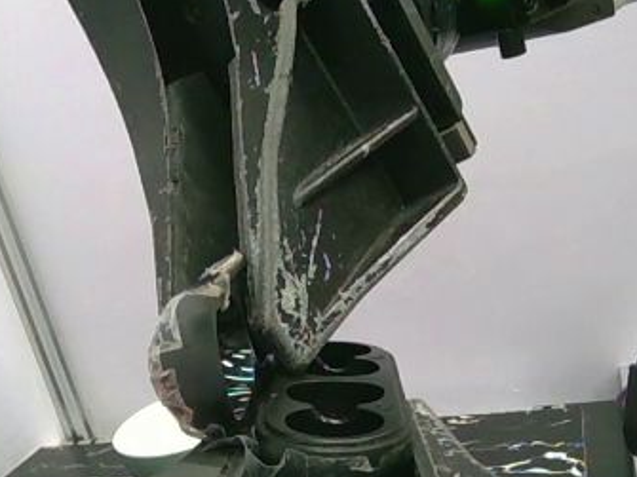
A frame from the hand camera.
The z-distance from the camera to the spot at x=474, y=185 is 0.802m.
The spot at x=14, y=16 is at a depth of 0.906m.
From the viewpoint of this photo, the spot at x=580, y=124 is 0.763m away.
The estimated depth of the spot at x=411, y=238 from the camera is 0.172m.
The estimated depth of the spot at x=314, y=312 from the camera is 0.144m.
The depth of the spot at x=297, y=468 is 0.100m.
